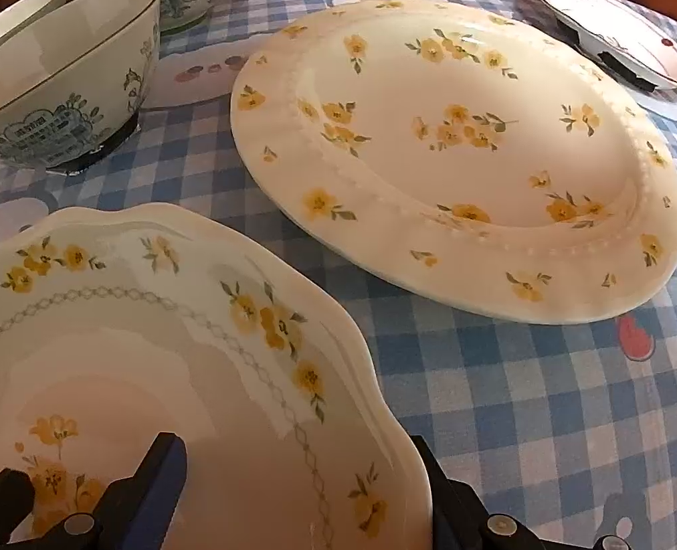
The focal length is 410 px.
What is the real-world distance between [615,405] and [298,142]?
0.15m

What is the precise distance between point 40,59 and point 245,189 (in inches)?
6.37

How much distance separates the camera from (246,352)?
0.11m

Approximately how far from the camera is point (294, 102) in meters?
0.16

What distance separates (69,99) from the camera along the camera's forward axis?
0.13 m

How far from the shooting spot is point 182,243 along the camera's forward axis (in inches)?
4.50

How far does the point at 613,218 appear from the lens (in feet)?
0.45

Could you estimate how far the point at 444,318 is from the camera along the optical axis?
0.470 feet

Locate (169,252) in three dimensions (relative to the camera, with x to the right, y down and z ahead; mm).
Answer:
(-50, -8, 117)

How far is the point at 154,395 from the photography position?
11.5 centimetres

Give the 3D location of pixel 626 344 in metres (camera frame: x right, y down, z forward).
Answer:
(0.120, 0.023, 0.138)

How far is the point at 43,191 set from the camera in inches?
7.18

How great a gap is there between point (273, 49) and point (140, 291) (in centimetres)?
12.9

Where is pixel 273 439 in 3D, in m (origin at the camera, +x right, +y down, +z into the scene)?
(-0.017, 0.044, 0.104)

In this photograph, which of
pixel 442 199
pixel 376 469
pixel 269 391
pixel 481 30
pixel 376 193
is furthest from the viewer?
pixel 481 30

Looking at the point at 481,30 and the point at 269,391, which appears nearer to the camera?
the point at 269,391

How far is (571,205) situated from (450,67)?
0.10 m

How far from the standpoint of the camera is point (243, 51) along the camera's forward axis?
9.34 inches

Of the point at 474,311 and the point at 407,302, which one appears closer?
the point at 474,311

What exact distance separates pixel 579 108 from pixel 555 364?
0.14 m

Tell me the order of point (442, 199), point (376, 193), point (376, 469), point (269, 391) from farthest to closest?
point (442, 199) > point (376, 193) > point (269, 391) > point (376, 469)

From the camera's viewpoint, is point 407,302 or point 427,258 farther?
point 407,302

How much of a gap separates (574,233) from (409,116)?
0.09 metres
